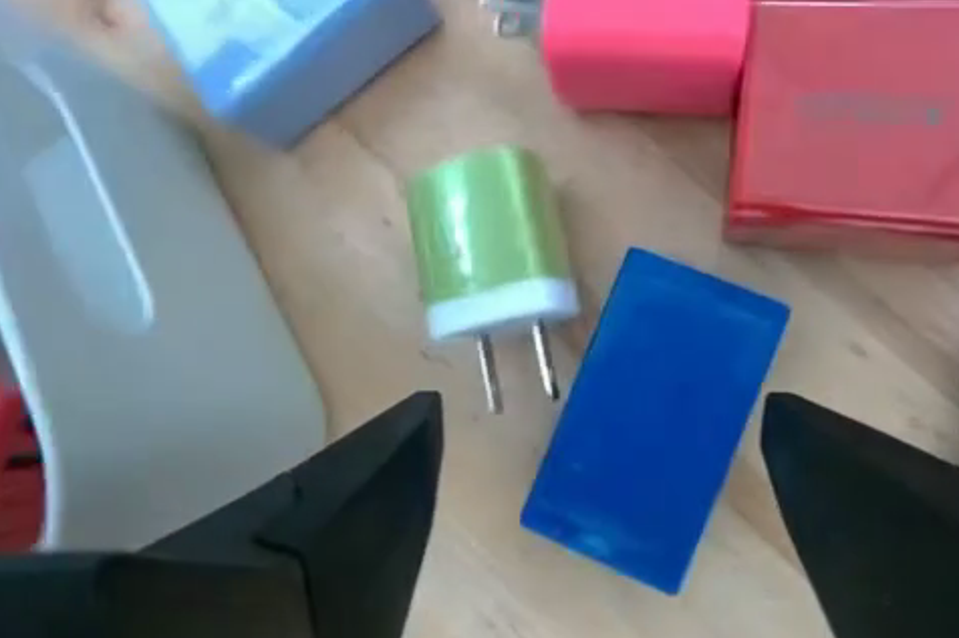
1. A list of the two items meant to run from left to right was accidentally written right to left. Which item heads that mistaken list, the green plug or the pale blue charger at pixel (285, 23)?
the green plug
2. Poking the pale blue charger at pixel (285, 23) so it moves toward the image's vertical centre line: right or left side?
left
3. Reading the image from its left edge, does the red charger at pixel (899, 123) come later than the green plug?
yes
4. If you slide a card upward over the picture from the bottom, which of the blue block at pixel (657, 415) or the pink charger at pixel (647, 15) disappears sooner?
the blue block
5. In a horizontally mirrored copy of this shot, the blue block at pixel (657, 415) sits on which side of the red charger at pixel (899, 123), right or left?
right
